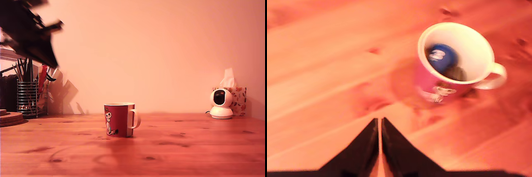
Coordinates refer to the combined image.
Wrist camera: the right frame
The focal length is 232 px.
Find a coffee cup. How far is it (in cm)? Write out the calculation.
Location: (477, 53)
Edges: (418, 69), (491, 48)
Apparent size = √((491 - 418)² + (69 - 48)²) = 76 px
Physical size ≈ 8.6 cm
Distance = focal length × physical size / apparent size = 232 × 8.6 / 76 = 26.3 cm
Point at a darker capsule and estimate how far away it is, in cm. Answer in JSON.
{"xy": [456, 72], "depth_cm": 30.1}
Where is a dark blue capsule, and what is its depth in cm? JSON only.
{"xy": [442, 56], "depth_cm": 29.5}
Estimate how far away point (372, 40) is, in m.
0.37
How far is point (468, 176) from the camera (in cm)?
5.3
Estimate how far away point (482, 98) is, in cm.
32.9
